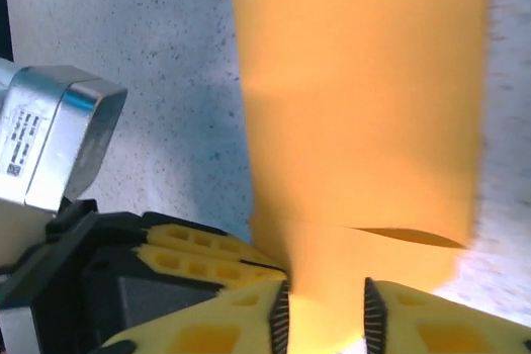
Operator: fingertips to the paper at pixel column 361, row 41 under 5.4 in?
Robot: yes
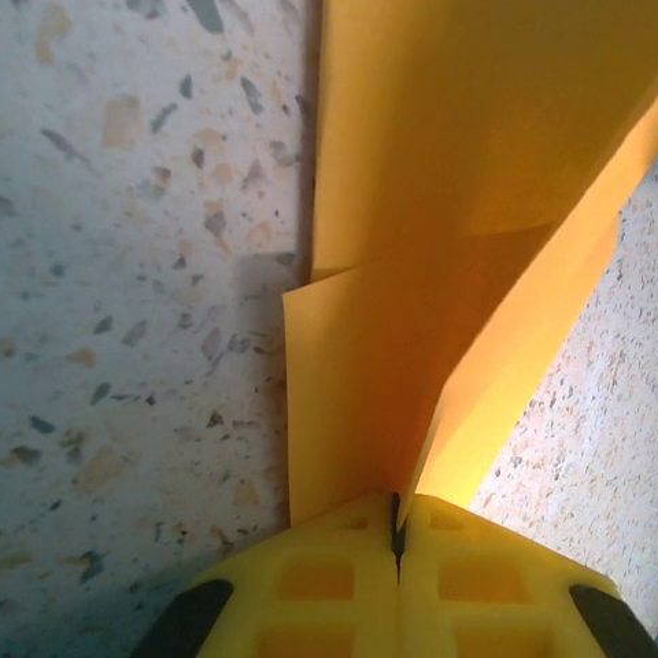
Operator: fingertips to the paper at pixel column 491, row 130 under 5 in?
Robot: yes
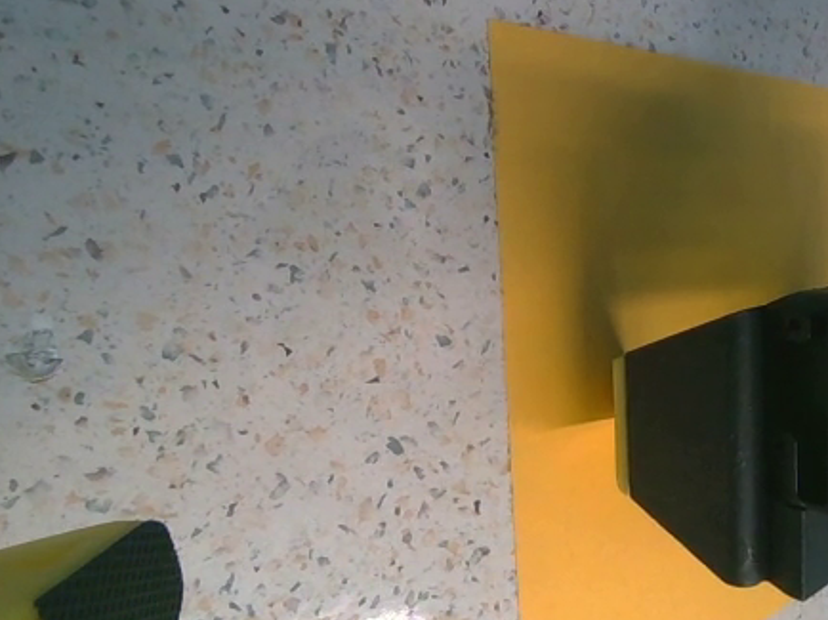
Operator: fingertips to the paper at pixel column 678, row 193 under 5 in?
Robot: no
